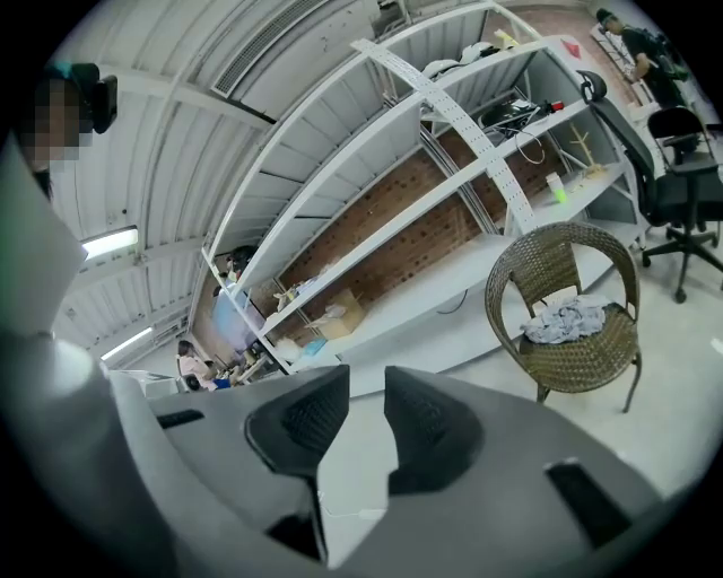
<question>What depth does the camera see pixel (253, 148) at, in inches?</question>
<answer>49.3 inches</answer>
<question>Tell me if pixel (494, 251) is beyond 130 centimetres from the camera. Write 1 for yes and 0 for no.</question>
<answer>0</answer>
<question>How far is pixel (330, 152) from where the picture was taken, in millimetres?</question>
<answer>1201 millimetres</answer>
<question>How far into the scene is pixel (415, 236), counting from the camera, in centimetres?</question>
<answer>135.8 centimetres</answer>
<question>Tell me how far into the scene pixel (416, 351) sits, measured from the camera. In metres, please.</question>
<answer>1.229 metres</answer>
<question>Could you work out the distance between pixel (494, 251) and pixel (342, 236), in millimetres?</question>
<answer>1196 millimetres</answer>
